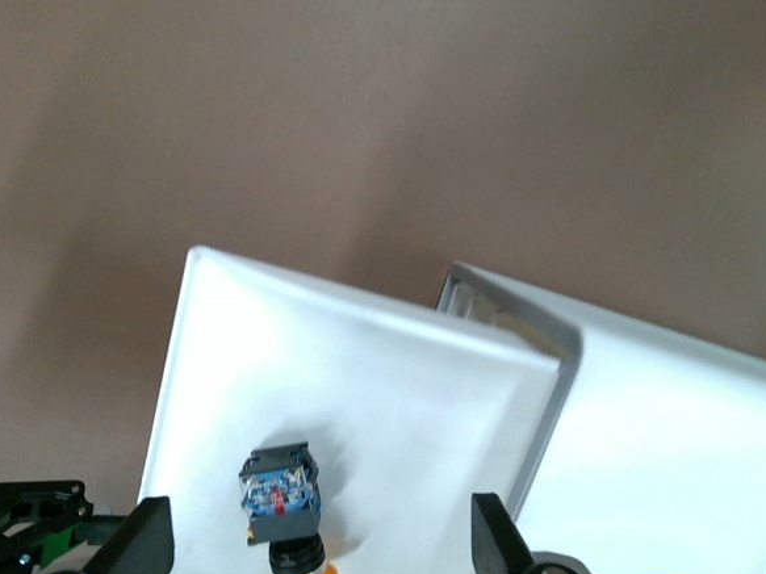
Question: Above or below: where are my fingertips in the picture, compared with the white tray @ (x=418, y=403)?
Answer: Below.

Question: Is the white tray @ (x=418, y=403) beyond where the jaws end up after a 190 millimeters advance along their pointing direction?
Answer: No.

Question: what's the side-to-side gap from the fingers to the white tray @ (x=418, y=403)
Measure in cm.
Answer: Right by 4.4 centimeters.

